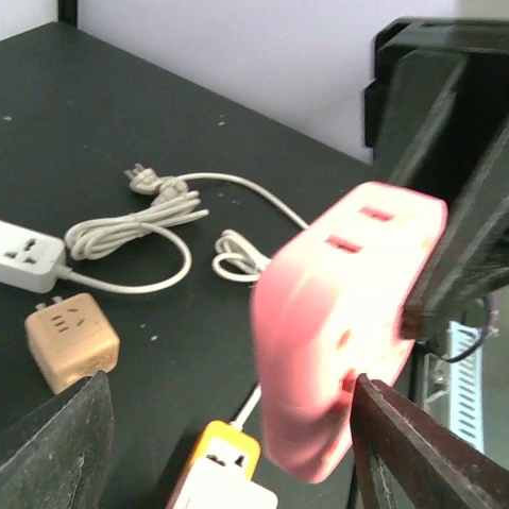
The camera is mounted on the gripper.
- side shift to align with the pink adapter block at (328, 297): right by 16 millimeters
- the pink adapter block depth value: 71 millimeters
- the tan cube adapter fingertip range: 270 millimeters
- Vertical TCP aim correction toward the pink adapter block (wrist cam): up
